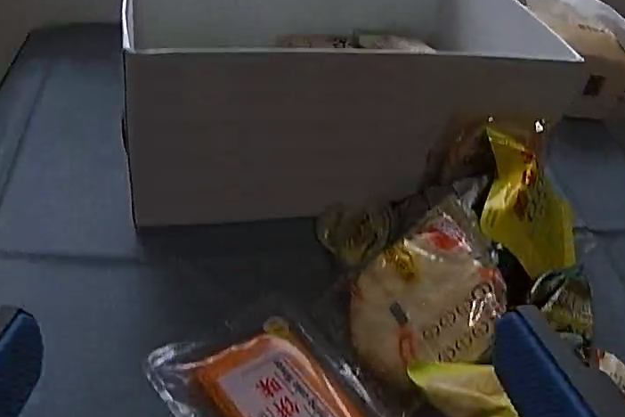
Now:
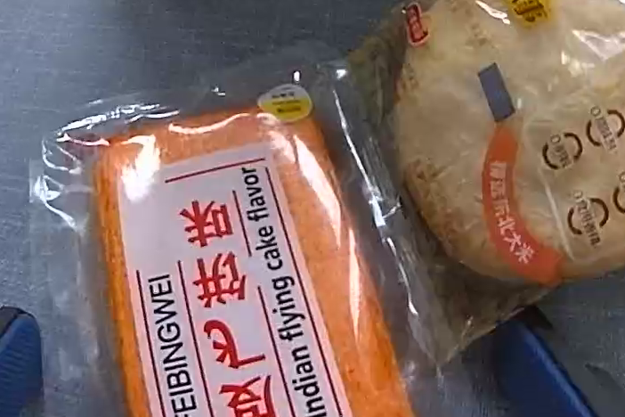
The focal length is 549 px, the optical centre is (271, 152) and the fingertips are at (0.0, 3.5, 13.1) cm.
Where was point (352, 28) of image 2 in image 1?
[297, 280]
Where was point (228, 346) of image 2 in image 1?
out of view
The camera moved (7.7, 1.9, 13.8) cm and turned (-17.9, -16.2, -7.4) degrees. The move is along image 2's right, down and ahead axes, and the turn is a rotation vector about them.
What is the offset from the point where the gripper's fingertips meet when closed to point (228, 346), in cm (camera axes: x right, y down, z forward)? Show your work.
In image 1: out of view, so can't triangulate
Depth by eye: about 10.0 cm
Right of the camera: about -0.8 cm
Down from the camera: about 3.7 cm
Offset = (right, down, depth) - fingertips = (-0.8, 3.7, 10.0) - (0.0, 3.5, 13.1) = (-0.8, 0.2, -3.1) cm
Is that point where the fingertips would close? maybe
